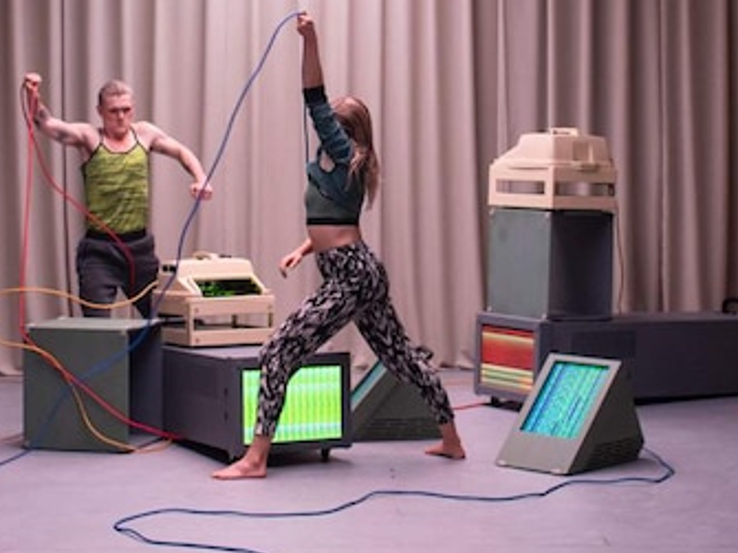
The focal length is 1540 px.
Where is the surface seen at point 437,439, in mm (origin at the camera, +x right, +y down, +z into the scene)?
(260, 627, 6099)

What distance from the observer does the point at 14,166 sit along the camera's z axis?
773cm

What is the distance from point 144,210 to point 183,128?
4.05 feet

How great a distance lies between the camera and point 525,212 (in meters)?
6.76

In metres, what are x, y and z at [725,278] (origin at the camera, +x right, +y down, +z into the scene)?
(1.81, 0.00, 8.02)

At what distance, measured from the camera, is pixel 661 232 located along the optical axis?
7.90 m

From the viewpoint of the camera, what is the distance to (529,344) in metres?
6.74

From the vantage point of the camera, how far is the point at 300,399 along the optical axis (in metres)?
5.60

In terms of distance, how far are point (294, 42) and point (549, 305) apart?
81.4 inches

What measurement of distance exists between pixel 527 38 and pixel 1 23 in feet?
8.88

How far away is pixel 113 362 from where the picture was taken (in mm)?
5773

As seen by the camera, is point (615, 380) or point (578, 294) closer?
point (615, 380)

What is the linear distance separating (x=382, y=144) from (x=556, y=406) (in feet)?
8.28

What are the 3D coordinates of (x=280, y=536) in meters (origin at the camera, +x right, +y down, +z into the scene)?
(-0.26, 0.75, 4.57)

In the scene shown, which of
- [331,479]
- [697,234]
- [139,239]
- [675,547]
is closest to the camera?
[675,547]

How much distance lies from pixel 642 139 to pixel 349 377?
2894 millimetres

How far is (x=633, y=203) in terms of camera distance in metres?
7.95

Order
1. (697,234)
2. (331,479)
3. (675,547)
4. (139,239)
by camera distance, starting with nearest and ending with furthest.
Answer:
1. (675,547)
2. (331,479)
3. (139,239)
4. (697,234)

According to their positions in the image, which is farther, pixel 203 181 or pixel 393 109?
pixel 393 109

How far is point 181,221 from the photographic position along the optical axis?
25.4 ft

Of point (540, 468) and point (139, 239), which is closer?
point (540, 468)

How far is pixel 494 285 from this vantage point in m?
6.97

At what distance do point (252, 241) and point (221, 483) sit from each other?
8.90ft
